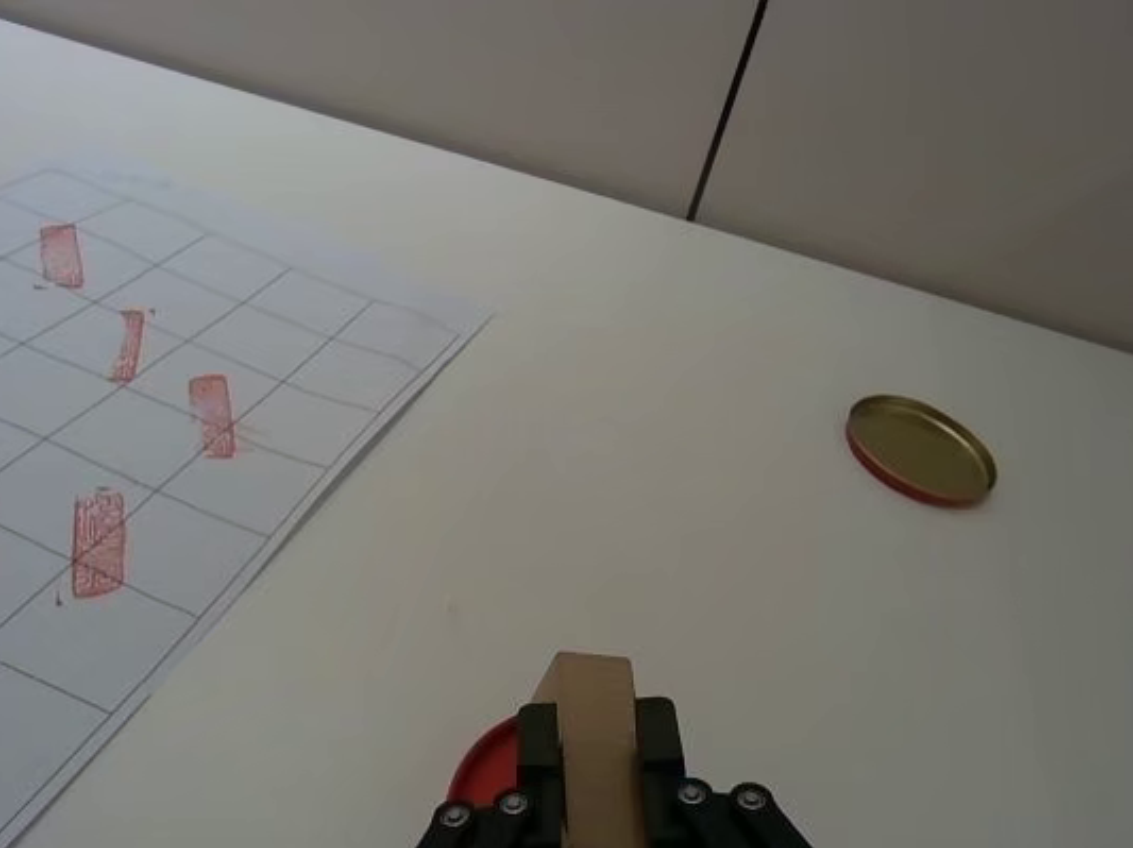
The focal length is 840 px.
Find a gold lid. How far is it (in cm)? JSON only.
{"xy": [917, 447], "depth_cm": 35.1}
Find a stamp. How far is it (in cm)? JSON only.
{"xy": [592, 768], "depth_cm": 16.2}
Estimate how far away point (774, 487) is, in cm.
31.6
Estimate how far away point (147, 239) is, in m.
0.33
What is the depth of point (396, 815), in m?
0.20
